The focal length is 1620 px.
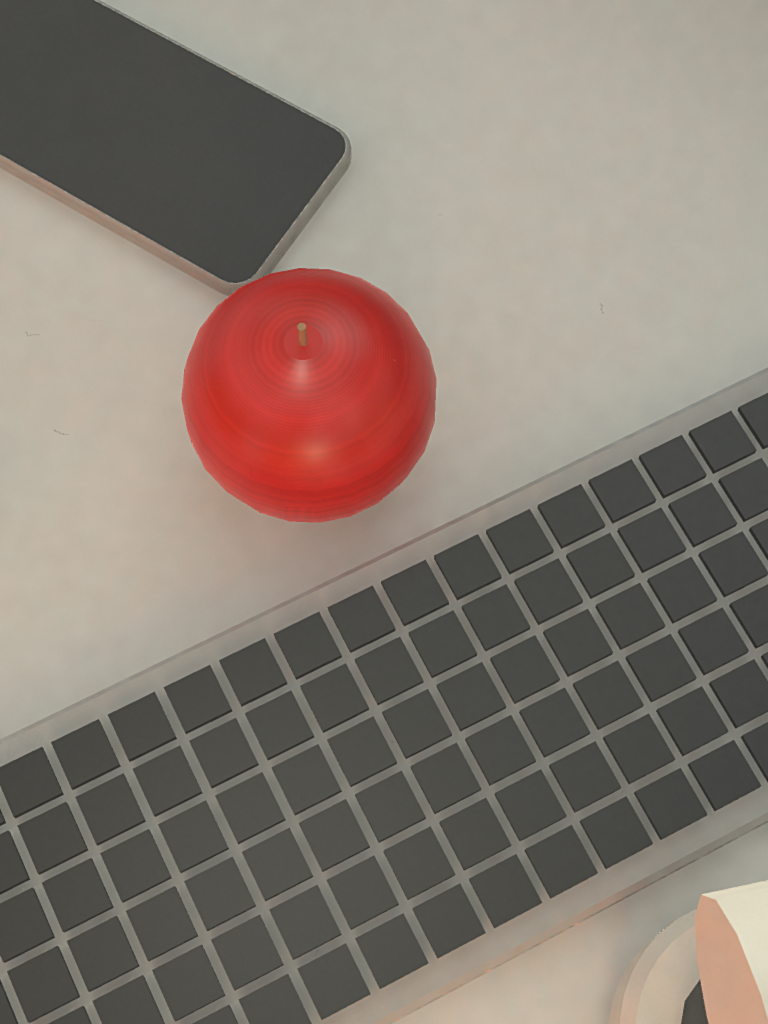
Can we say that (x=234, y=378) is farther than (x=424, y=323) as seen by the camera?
No

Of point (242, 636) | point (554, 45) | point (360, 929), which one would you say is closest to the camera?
point (360, 929)

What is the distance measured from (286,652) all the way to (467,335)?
134mm

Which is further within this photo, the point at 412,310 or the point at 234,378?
the point at 412,310

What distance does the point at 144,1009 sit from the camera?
46.9 cm

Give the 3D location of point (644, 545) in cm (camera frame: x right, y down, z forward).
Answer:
(8.3, 1.1, 51.8)

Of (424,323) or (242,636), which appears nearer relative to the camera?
(242,636)

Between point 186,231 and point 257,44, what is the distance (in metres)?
0.089

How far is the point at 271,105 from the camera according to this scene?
0.589 meters

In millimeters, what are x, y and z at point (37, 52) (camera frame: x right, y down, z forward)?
(-128, -170, 598)

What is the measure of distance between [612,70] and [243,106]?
13.8 centimetres

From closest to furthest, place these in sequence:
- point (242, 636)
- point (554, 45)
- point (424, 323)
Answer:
point (242, 636)
point (424, 323)
point (554, 45)

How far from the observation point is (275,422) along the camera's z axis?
479 millimetres

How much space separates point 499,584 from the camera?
51.7cm

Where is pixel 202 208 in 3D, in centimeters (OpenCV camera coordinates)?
(-6.4, -10.8, 57.4)

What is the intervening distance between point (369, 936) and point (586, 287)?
23.8 centimetres

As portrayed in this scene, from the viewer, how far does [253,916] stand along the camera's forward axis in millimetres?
481

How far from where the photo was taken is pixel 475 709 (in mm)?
500

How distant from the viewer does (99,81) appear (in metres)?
0.594

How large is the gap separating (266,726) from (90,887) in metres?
0.071

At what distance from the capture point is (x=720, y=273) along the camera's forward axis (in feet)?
1.878

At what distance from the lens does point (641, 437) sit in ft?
1.756

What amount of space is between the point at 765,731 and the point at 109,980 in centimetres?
21.1
